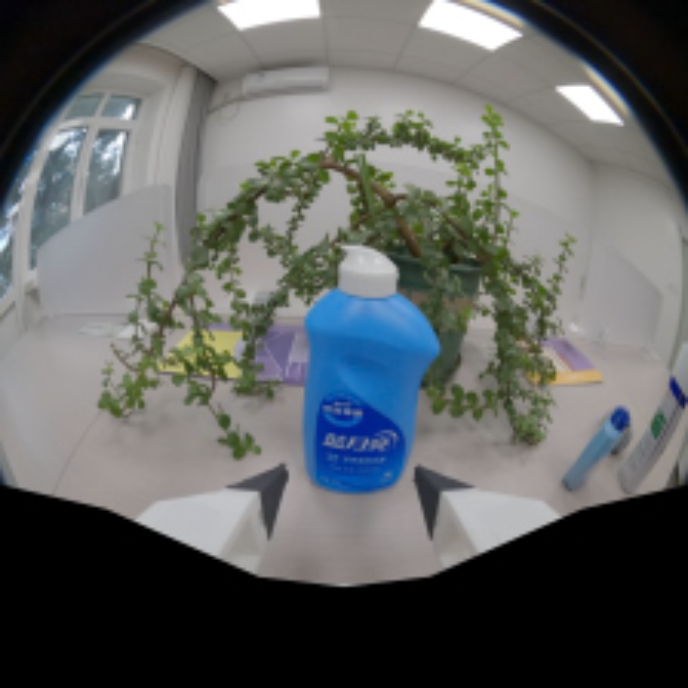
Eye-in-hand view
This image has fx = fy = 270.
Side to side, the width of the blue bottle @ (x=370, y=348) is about 6.9 centimeters.
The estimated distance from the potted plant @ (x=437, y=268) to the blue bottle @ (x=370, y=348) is 11.4 centimeters.
